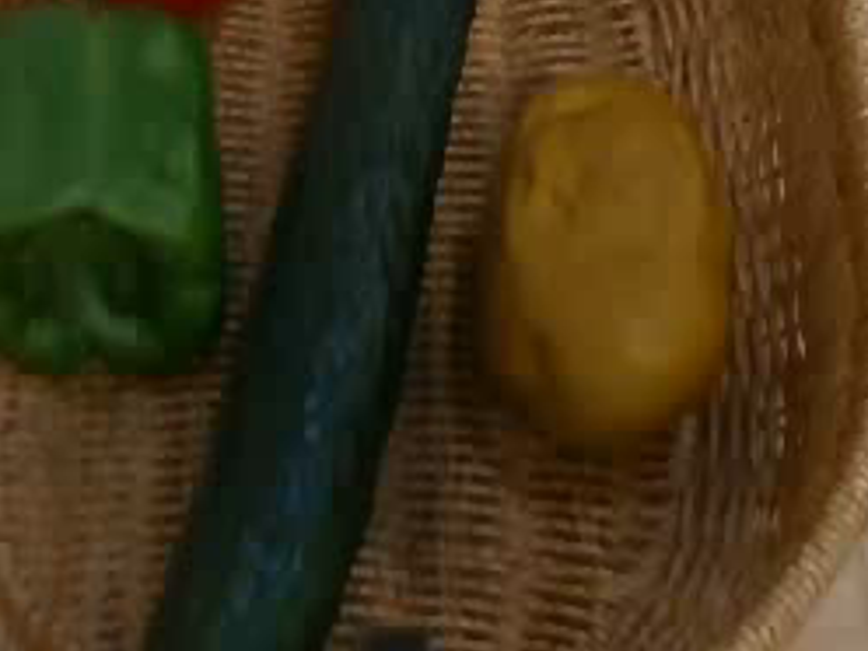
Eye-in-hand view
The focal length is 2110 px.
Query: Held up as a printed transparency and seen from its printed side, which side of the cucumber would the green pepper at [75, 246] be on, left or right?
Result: left
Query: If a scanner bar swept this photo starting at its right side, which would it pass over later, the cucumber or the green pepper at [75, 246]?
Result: the green pepper
